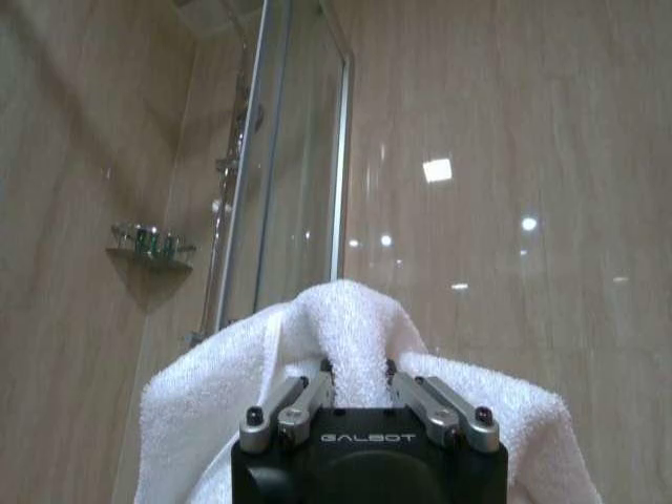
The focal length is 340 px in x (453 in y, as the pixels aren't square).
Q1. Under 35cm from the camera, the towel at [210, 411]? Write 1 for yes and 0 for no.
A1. 1

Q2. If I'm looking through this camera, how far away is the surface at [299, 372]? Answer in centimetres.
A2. Approximately 21.2cm.

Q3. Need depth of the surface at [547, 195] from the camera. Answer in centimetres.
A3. I'd say 101.0cm.

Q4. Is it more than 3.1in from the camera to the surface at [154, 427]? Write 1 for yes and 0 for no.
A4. 1

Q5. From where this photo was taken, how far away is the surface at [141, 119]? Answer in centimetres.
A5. The surface at [141, 119] sits about 152.3cm away.

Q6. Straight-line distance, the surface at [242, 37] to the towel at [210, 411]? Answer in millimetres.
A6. roughly 1743mm

